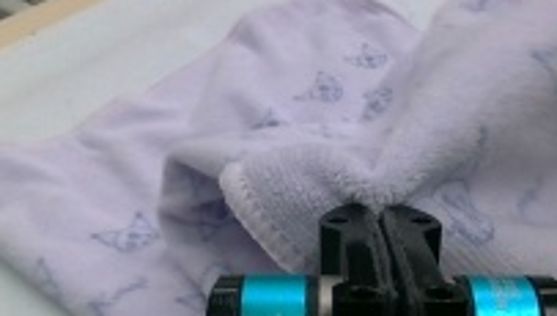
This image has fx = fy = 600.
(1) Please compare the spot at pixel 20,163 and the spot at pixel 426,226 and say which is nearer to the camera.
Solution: The spot at pixel 426,226
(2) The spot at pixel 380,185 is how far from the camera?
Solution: Approximately 11.9 cm
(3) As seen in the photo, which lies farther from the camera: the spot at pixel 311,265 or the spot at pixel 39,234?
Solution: The spot at pixel 39,234
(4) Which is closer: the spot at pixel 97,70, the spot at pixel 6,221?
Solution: The spot at pixel 6,221
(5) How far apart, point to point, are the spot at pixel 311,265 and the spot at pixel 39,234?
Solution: Approximately 20.1 cm
